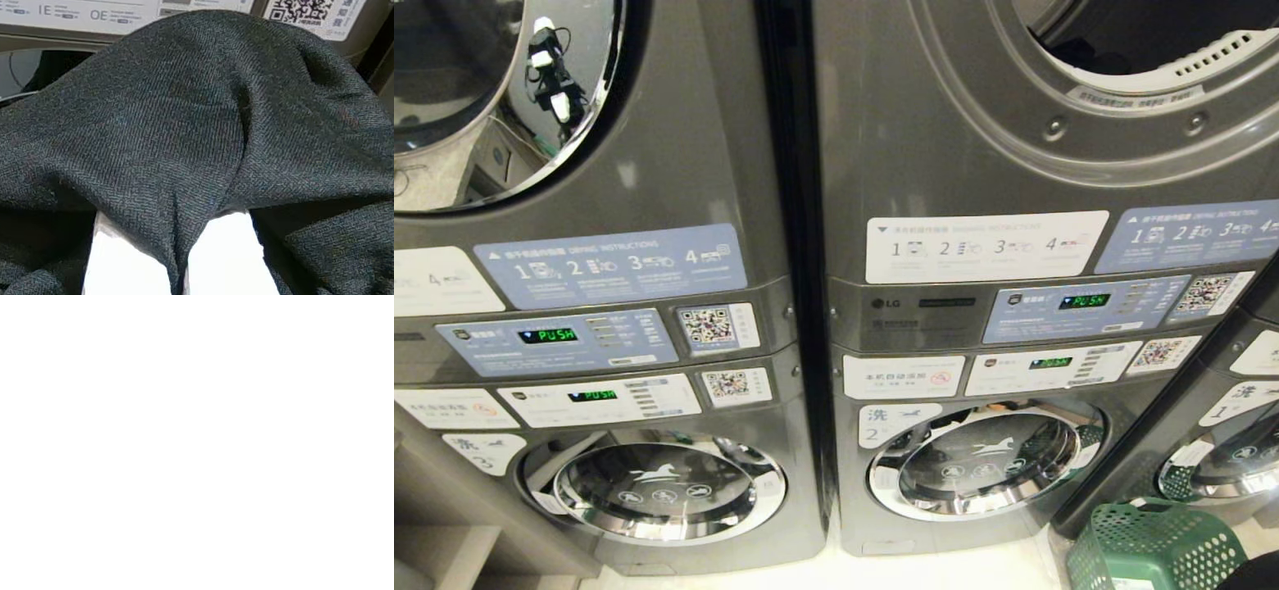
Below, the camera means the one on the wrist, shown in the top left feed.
**Between the point at 80,17 and the point at 72,46, how far is it? (in cm)**
around 3.7 cm

**Of the point at 23,2 and the point at 334,34, which one is farther from the camera?**
the point at 334,34

**The point at 41,1: less than 100 cm from camera?**
yes

**Estimate how far from the lens the point at 72,46 is. (in cm)**
around 57.8 cm

**Please estimate how far the point at 334,34 lies from the point at 23,2. (in cm)**
around 32.8 cm

**Checking: how far is the point at 80,17 from my camera right now? (in cm)**
around 55.2 cm

